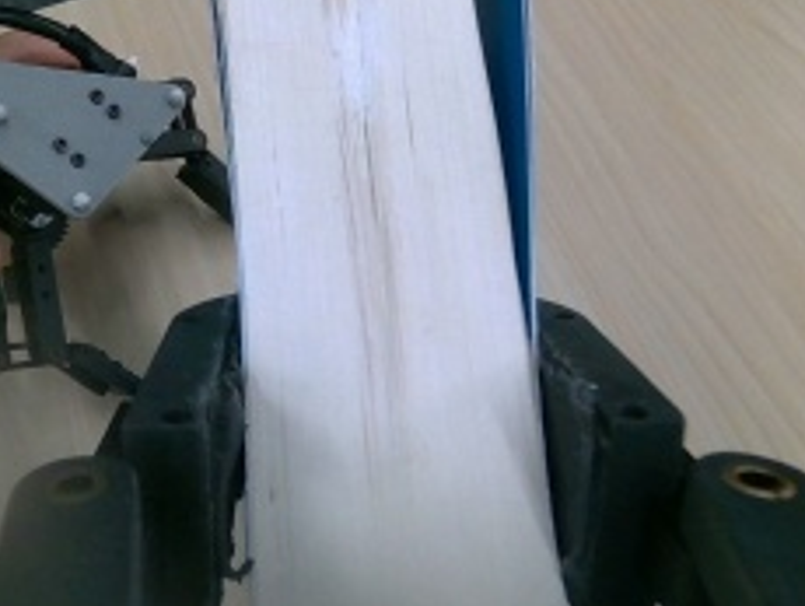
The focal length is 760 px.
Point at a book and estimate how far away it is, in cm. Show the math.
Location: (379, 352)
Opposite edges: (242, 327), (518, 306)
Span in the image = √((518 − 242)² + (327 − 306)²) = 277 px
Real span ≈ 3.3 cm
Depth = focal length × real span / span in the image = 760 × 3.3 / 277 = 9.1 cm
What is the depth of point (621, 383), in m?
0.081
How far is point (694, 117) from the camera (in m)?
0.386
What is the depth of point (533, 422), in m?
0.086
